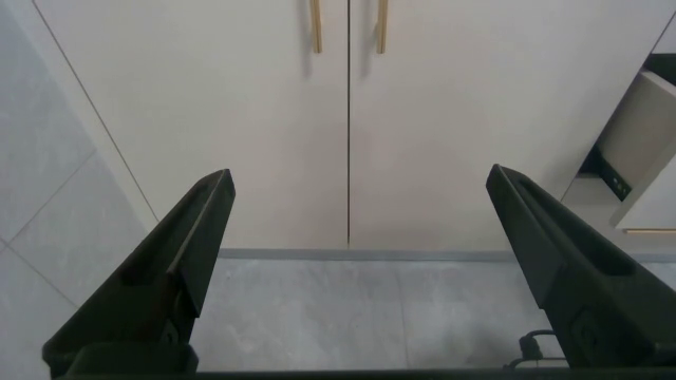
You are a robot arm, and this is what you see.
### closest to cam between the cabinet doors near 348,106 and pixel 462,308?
the cabinet doors near 348,106

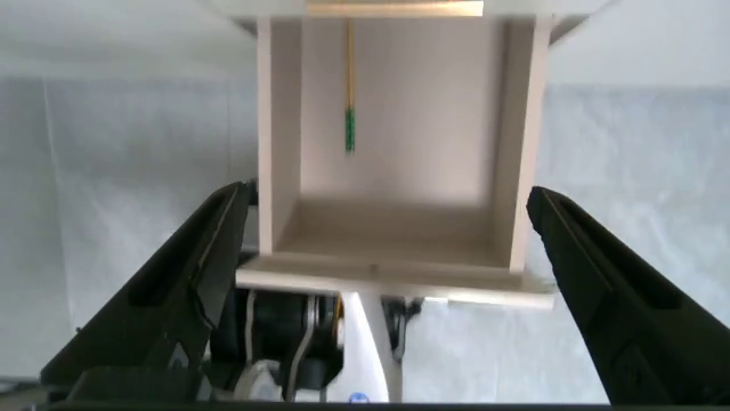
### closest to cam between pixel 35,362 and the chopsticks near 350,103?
the chopsticks near 350,103

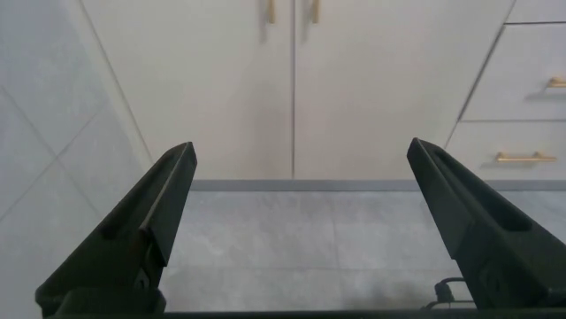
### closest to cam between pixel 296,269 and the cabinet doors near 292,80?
the cabinet doors near 292,80

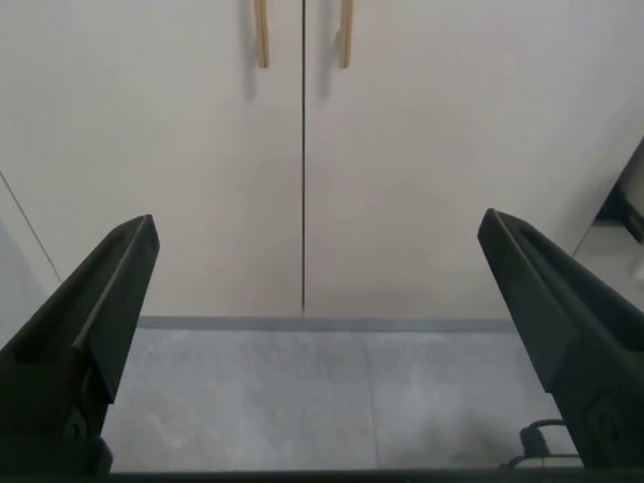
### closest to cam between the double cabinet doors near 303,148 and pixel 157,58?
pixel 157,58

